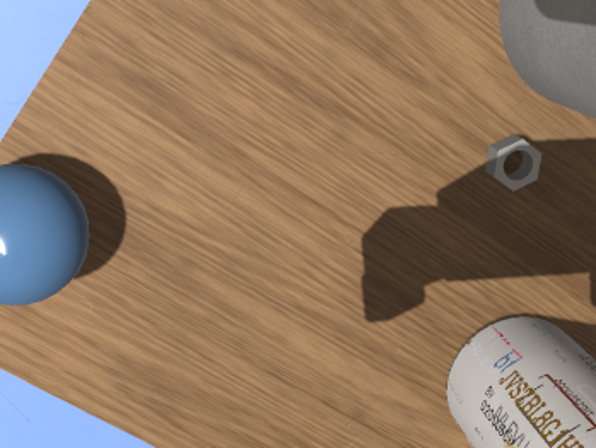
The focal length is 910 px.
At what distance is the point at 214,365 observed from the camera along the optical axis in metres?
0.325

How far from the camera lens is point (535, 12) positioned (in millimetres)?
276

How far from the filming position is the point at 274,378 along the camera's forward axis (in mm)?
330

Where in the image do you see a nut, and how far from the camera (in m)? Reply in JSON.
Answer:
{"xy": [523, 171], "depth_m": 0.318}

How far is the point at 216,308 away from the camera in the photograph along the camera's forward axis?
0.318m

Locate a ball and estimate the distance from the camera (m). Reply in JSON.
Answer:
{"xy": [14, 235], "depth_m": 0.256}

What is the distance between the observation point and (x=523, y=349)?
1.023 ft

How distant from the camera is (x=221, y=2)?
0.287 meters

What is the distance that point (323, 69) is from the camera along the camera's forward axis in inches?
11.79

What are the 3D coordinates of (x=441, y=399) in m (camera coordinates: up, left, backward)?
(-0.066, -0.054, -0.345)

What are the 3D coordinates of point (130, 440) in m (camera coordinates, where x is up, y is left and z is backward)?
(-0.078, 0.060, -0.328)

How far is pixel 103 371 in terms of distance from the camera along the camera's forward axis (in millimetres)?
318

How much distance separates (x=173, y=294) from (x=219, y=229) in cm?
2.8
